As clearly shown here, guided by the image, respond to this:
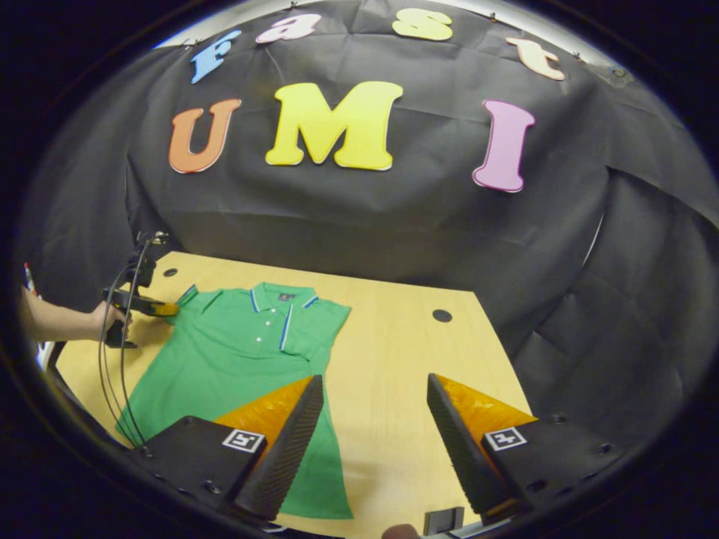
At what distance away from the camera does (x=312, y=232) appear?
673mm

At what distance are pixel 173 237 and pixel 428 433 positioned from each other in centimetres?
104.1

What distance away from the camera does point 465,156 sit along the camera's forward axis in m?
0.51

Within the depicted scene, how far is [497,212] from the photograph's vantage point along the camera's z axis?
0.57 meters

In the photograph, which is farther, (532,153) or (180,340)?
(532,153)

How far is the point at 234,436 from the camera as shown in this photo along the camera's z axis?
0.200 ft

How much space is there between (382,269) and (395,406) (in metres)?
0.46

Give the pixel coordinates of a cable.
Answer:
(121, 367)

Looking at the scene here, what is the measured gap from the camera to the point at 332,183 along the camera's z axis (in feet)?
1.96

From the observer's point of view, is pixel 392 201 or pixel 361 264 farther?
pixel 361 264

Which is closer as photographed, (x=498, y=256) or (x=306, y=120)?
(x=306, y=120)

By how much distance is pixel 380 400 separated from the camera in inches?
13.67

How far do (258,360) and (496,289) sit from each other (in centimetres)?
70.7

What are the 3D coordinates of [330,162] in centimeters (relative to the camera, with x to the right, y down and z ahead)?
(-7.9, -32.1, 57.2)

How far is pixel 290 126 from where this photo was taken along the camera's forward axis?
20.85 inches

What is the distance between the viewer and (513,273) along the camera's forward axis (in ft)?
2.11

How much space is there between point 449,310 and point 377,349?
265 millimetres

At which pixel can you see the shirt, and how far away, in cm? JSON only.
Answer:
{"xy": [228, 352], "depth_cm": 39.8}

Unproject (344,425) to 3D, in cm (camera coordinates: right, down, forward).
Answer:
(-2.8, 27.2, 29.5)
